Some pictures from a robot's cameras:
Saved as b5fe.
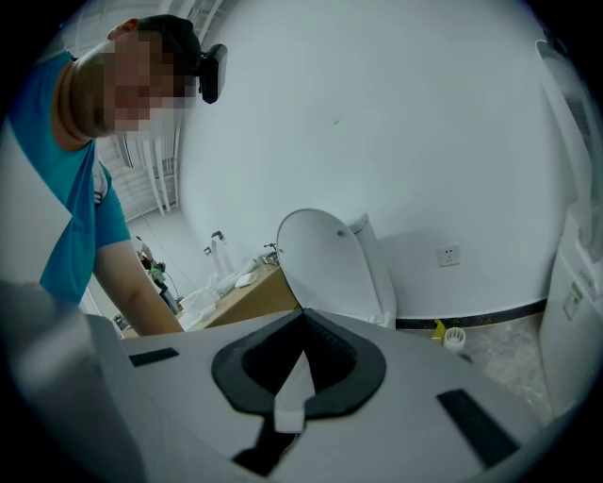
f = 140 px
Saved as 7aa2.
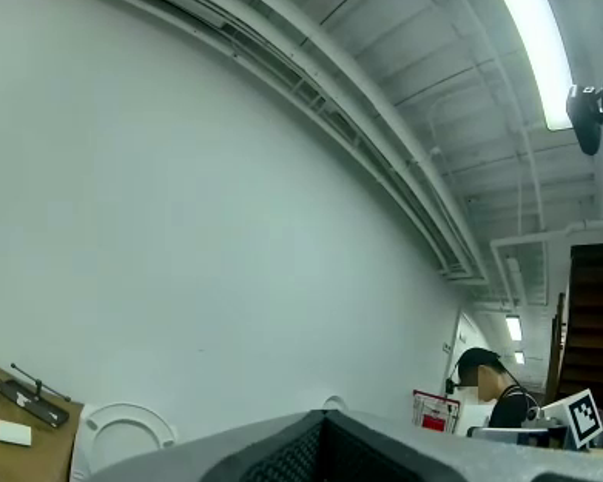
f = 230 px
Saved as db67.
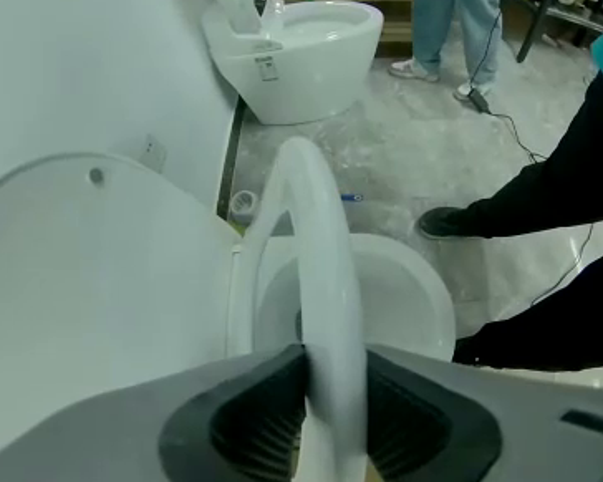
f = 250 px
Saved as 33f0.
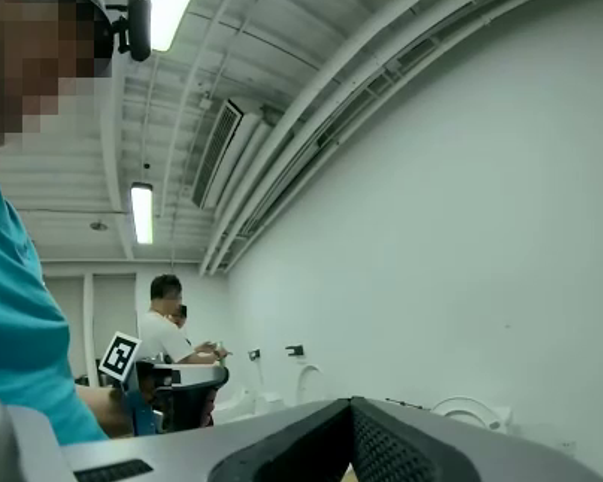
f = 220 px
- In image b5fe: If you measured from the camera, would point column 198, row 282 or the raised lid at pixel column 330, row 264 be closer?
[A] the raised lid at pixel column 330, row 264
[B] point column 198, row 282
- A
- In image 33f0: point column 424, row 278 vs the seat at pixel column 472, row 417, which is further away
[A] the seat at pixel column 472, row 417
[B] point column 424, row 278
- B
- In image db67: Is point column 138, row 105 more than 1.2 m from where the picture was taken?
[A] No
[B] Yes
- A
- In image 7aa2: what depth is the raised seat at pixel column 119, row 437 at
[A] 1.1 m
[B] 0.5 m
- B
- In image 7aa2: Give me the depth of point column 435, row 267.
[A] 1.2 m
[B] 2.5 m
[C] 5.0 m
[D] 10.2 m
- B
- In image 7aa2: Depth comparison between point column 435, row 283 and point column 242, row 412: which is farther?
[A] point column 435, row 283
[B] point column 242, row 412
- A
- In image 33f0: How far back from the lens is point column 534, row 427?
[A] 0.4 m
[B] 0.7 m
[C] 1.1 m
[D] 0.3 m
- A
